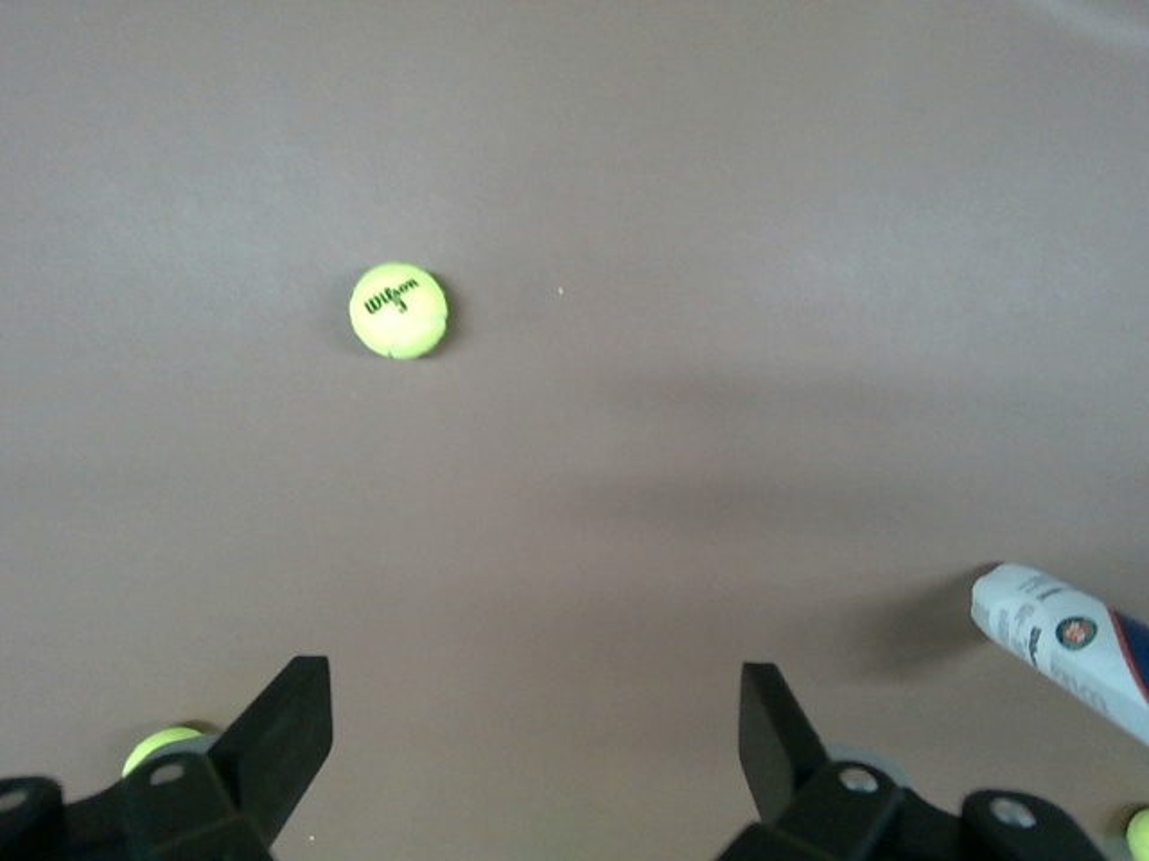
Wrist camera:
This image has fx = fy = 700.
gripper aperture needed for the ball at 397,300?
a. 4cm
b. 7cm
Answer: b
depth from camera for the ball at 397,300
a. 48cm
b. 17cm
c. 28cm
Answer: a
